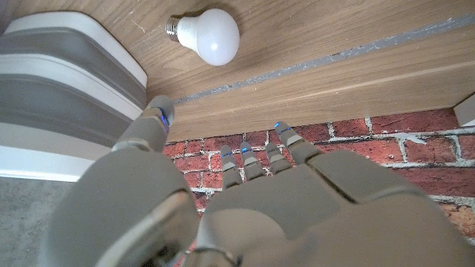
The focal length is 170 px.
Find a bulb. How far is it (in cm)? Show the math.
Location: (208, 33)
Endpoints: (184, 16), (236, 50)
Size in pixels = √((236 − 184)² + (50 − 16)²) = 62 px
Physical size ≈ 7.5 cm
Distance from the camera = focal length × physical size / size in pixels = 170 × 7.5 / 62 = 20.6 cm
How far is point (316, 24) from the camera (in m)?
0.23
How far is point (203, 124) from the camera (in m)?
0.56
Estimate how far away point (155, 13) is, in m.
0.22
